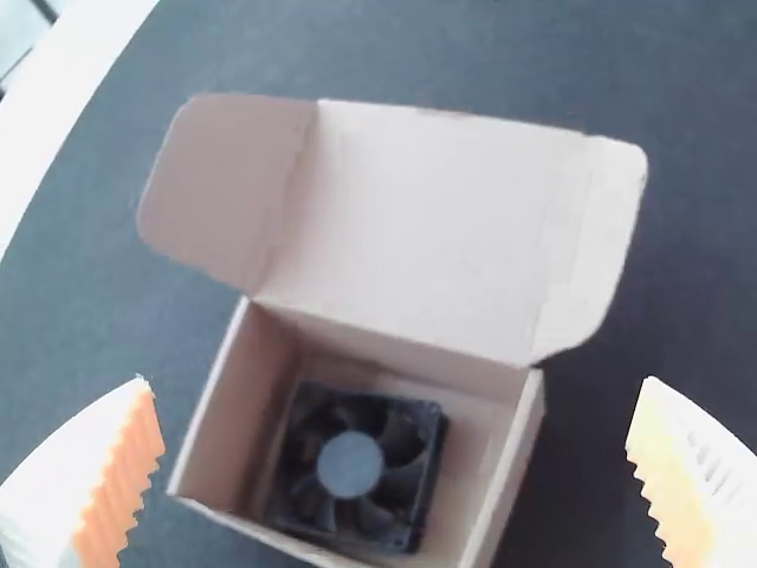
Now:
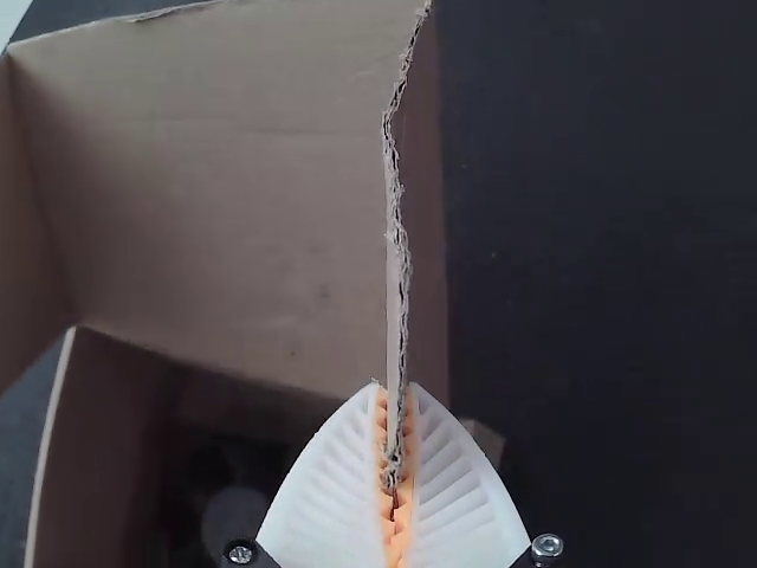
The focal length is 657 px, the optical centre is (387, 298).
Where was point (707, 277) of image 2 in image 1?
[691, 309]
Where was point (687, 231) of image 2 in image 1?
[679, 277]
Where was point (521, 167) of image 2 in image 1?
hidden
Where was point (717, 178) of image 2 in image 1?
[703, 241]
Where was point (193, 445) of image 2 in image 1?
[314, 404]
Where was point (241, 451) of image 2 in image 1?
[356, 408]
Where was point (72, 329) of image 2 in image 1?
[244, 303]
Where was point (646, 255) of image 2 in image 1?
[649, 291]
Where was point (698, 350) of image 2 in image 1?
[681, 358]
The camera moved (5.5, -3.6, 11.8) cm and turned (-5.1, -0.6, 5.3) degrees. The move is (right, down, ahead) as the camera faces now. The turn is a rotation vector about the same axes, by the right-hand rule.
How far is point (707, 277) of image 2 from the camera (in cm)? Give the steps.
Same point in image 1: (691, 309)
Lens distortion: too large to triangulate
Depth ≈ 26.6 cm
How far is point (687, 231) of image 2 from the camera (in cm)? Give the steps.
Same point in image 1: (679, 277)
Lens distortion: too large to triangulate
Depth ≈ 27.5 cm
